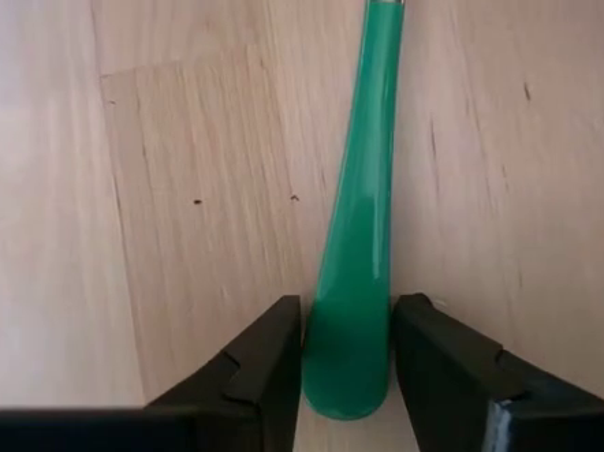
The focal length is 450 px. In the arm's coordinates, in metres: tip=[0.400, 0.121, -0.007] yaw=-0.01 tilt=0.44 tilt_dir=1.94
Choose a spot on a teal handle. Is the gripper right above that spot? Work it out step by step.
Teal handle: pixel (347, 332)
Where the gripper would land: (347, 318)
Gap right in the image ≈ 0.001 m
Gap up in the image ≈ -0.002 m
Image right, in the arm's axes = (cos(yaw), sin(yaw)) = (cos(-0.01), sin(-0.01)) = (1.000, -0.010)
Image up, in the arm's axes = (-sin(yaw), cos(yaw)) = (0.010, 1.000)
Move = gap right × image right + gap up × image up = 0.001 × (1.000, -0.010) + (-0.002) × (0.010, 1.000) = (0.001, -0.002) m
New position = tip + move = (0.400, 0.121) + (0.001, -0.002) = (0.401, 0.119) m
Length of the move = √(0.001² + (-0.002)²) = 0.002 m
Lined up (within 0.02 m)? 0.002 < 0.02, so yes
